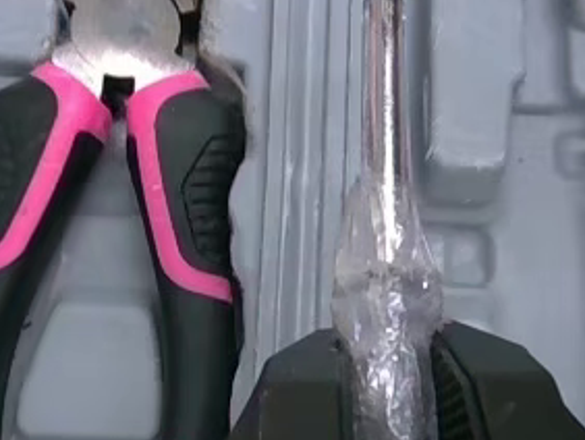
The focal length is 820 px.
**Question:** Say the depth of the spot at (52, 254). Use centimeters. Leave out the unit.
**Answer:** 15.8

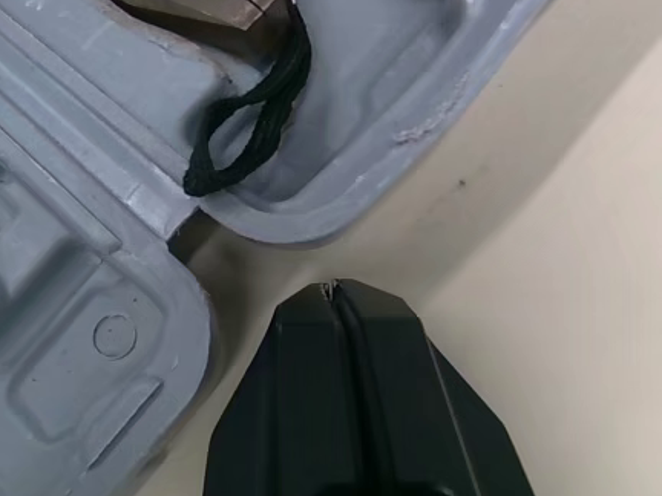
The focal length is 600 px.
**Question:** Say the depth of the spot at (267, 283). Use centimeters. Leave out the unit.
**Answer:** 11.0

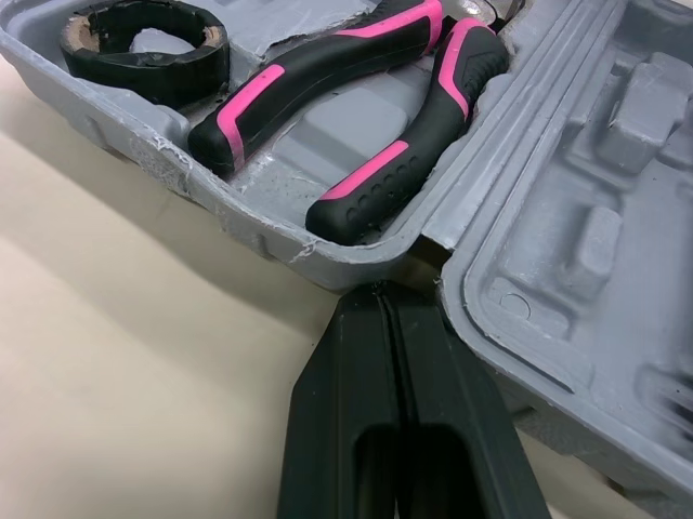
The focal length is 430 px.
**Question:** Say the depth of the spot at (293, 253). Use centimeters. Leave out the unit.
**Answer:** 8.7

